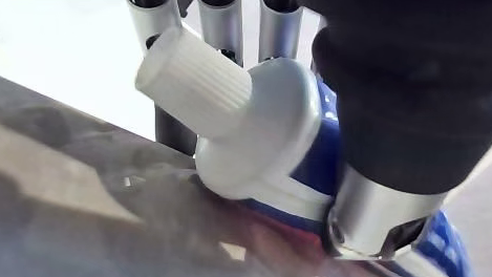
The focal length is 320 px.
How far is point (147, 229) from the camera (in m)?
0.068
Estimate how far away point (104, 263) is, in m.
0.060
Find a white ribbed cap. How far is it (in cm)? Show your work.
Position in the image: (199, 86)
Edge pixels: (149, 51), (242, 117)
Size in the image = sqrt((242 - 149)^2 + (117 - 51)^2) = 114 px
Physical size ≈ 3.1 cm
Depth = focal length * physical size / size in the image = 320 * 3.1 / 114 = 8.7 cm
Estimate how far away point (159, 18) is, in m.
0.113
